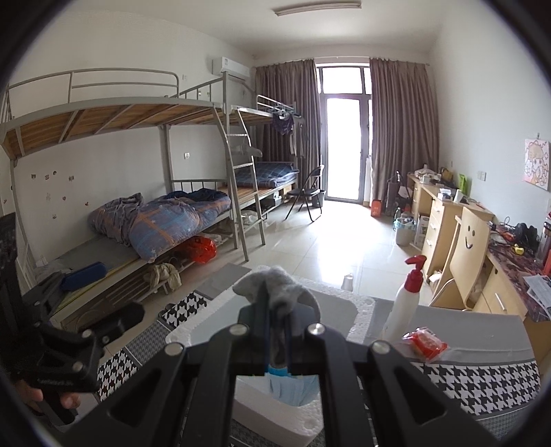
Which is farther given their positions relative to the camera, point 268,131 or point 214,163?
point 268,131

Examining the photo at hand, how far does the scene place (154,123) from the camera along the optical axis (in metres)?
1.863

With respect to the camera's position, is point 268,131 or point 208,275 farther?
point 268,131

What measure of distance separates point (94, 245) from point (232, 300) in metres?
1.850

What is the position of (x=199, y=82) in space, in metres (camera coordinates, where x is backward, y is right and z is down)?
(-2.327, -1.112, -2.214)

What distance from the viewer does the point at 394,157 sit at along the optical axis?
9.541 feet

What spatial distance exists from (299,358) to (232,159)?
2.129m

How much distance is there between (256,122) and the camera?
9.485 ft

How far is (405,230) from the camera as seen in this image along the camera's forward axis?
214.2 centimetres

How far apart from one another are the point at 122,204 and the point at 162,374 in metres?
2.154

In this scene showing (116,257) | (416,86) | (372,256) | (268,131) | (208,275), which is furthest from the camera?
(268,131)

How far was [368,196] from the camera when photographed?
348.5 centimetres

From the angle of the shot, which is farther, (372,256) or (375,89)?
(375,89)

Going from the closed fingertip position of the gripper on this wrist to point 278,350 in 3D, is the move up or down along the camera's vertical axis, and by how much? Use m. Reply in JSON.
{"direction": "down", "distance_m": 0.027}

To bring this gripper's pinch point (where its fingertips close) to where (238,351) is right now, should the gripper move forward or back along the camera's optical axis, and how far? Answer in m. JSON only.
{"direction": "back", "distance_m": 0.059}

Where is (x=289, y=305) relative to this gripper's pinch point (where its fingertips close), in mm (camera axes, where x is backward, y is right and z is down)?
(41, 5, -6)

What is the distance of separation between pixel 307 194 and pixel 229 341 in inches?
116.72

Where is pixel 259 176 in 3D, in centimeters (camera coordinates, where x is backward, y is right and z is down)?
(-315.4, -25.5, -88.5)

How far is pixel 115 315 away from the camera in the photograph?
99mm

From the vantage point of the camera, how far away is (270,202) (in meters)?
3.168

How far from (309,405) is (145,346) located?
0.361 m

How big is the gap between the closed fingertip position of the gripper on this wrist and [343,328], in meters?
0.156

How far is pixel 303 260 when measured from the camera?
202.6 cm

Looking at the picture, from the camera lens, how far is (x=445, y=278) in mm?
1094

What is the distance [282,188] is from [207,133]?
57.61 inches

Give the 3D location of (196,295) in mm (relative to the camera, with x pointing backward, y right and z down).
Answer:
(-477, -194, 150)

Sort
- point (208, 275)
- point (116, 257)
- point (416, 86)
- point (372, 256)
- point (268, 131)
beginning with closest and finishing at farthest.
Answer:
point (116, 257)
point (208, 275)
point (372, 256)
point (416, 86)
point (268, 131)
